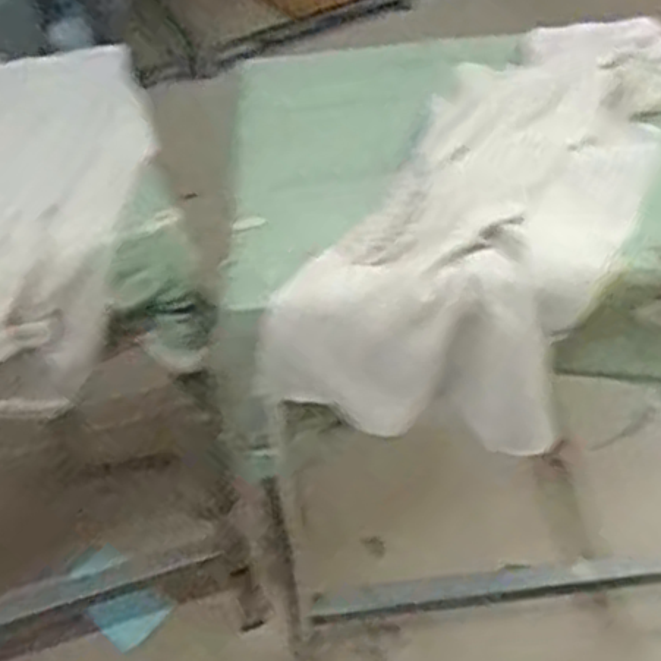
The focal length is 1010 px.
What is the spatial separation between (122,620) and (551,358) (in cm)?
83.0

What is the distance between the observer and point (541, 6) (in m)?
2.436

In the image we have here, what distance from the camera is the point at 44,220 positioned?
918 mm

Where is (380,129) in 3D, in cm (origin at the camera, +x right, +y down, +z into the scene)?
(5.6, -22.4, 111.9)

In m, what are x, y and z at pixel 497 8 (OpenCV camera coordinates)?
(0.410, -0.790, 2.439)

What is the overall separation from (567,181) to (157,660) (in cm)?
90.4

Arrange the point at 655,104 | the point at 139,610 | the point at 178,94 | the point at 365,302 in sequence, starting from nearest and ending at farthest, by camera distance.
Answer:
the point at 365,302, the point at 655,104, the point at 139,610, the point at 178,94

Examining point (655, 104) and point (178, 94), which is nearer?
point (655, 104)

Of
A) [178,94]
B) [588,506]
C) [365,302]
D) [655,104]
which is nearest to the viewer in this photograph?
[365,302]

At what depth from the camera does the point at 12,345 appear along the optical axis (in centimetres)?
87.6

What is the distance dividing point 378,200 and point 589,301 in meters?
0.247

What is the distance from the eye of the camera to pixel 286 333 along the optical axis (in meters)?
0.857

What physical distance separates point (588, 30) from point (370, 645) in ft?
2.937

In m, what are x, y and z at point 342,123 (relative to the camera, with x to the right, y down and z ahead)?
(0.013, -0.231, 1.123)

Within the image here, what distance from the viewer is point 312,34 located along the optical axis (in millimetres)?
2366

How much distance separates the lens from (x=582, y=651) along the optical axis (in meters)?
1.380

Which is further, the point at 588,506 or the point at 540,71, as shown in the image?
the point at 588,506

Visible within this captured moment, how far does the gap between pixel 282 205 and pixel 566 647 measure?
752 mm

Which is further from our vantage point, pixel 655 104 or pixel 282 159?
pixel 655 104

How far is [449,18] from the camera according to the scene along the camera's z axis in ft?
7.952

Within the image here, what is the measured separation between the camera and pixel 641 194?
3.345ft

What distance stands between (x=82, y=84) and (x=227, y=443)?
445mm

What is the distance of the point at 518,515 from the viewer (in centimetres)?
164.1
